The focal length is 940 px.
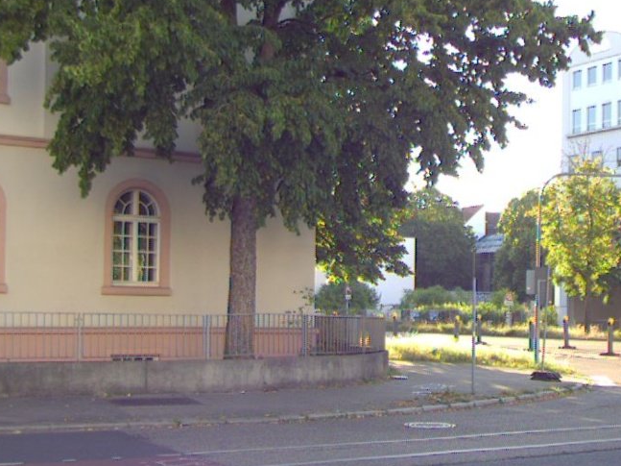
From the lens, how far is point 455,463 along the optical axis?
9.24 meters

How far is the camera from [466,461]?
9.24 m

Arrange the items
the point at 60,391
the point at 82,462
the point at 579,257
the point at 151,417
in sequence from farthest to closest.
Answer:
the point at 579,257 > the point at 60,391 > the point at 151,417 > the point at 82,462

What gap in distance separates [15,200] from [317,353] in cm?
700

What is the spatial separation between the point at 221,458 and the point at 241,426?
11.1 ft

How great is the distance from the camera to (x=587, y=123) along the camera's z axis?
7467cm

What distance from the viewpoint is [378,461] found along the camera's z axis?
9534 mm

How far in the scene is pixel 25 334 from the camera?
19.9 m

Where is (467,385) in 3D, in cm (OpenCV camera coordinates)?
(322, 300, 1900)

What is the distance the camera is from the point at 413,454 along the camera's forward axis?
993 cm

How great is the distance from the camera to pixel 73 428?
40.4 ft

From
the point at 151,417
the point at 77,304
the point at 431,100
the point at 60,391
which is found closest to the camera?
the point at 151,417

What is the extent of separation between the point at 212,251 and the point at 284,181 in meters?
5.50

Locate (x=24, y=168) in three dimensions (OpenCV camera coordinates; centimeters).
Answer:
(-597, -127, 2017)

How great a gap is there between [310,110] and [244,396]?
15.9ft

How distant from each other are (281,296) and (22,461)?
1346cm

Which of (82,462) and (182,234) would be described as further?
(182,234)

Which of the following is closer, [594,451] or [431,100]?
[594,451]

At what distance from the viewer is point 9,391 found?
1551 cm

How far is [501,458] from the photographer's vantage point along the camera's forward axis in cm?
958

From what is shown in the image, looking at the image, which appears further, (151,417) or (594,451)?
(151,417)

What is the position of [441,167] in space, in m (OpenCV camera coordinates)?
(2.53, -1.20, 18.32)

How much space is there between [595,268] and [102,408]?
56.3 meters
